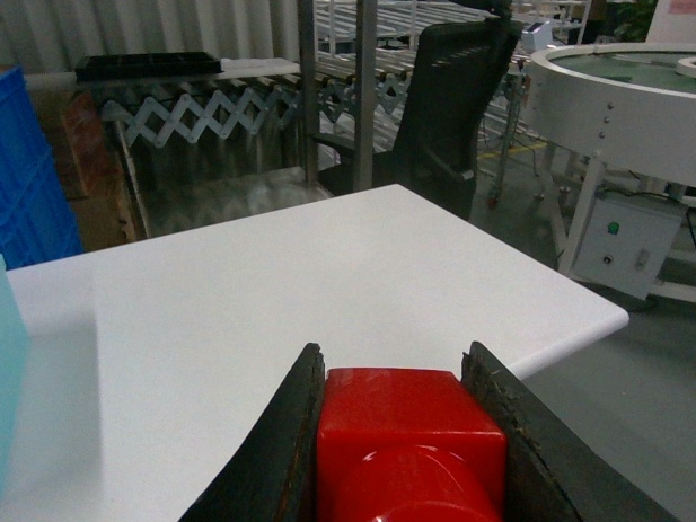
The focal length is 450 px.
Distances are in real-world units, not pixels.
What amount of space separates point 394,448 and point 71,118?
47.77 inches

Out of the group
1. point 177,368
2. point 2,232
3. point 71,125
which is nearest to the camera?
point 177,368

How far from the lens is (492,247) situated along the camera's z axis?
2.292ft

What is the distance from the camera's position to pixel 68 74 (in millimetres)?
1614

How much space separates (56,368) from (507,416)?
0.513 meters

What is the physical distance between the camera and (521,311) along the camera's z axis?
55.9cm

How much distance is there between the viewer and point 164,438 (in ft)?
1.292

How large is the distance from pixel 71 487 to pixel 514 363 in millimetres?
421

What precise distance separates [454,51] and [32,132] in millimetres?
997

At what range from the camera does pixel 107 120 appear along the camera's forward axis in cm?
143.4

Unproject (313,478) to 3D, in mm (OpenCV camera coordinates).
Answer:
(-6, 39, 80)

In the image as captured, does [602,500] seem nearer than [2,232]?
Yes

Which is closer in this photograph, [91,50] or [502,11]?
[502,11]

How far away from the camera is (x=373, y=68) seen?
112.3 centimetres

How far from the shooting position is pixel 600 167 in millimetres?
1491

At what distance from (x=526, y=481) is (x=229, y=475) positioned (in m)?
0.048

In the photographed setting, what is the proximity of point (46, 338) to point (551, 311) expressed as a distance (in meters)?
0.590

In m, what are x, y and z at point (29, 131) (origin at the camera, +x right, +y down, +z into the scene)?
(-0.589, -0.240, 0.841)

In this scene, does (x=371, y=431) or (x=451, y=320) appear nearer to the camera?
(x=371, y=431)

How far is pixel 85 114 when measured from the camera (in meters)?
1.148

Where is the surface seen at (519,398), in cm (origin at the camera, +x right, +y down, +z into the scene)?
(3.0, 2.4, 7.9)

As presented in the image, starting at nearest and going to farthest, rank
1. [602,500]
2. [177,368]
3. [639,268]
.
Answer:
1. [602,500]
2. [177,368]
3. [639,268]

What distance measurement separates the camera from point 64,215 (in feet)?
3.127
